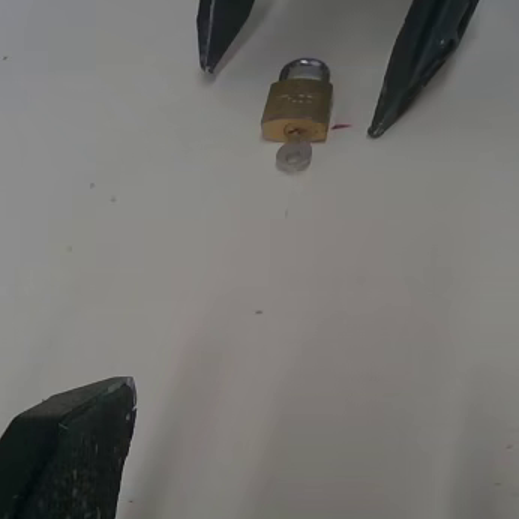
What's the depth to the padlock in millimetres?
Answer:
203 millimeters
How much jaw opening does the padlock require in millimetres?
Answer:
23 millimeters
